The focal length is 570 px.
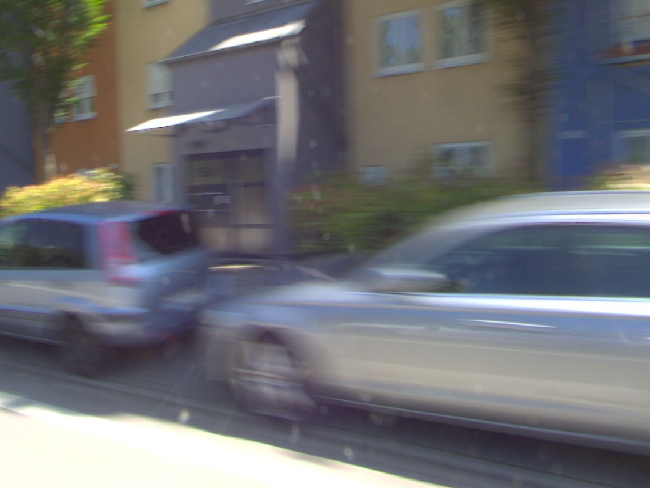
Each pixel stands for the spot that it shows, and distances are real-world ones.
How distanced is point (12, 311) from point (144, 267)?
63.0 inches

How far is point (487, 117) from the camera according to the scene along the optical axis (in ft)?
36.8

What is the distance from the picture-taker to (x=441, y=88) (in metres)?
11.6

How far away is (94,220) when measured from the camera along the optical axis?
5148 millimetres

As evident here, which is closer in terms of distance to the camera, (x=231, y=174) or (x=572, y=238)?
(x=572, y=238)

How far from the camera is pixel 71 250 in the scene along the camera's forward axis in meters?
5.07

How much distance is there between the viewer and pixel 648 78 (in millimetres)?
10033

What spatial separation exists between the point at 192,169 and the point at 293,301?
852 centimetres

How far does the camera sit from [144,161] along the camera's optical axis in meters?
15.5

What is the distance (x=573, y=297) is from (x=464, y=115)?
8666 millimetres

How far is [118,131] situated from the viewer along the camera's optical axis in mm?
15836

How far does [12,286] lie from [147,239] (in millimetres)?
1544

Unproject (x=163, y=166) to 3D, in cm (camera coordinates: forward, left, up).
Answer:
(1533, 453, 206)

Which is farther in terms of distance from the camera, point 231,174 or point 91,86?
point 91,86

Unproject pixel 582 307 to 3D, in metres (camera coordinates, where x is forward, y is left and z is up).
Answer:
(3.26, -1.39, -0.33)

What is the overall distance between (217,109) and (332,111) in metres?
2.73

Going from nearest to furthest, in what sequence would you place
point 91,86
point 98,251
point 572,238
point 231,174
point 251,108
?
point 572,238
point 98,251
point 251,108
point 231,174
point 91,86

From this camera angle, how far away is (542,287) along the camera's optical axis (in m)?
3.39

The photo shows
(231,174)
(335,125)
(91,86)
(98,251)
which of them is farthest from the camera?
(91,86)

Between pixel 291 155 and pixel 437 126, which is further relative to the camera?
pixel 437 126

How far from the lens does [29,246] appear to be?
546 centimetres

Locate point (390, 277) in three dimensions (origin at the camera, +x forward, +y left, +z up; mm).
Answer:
(3573, -395, -200)

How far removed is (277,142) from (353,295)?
23.1ft
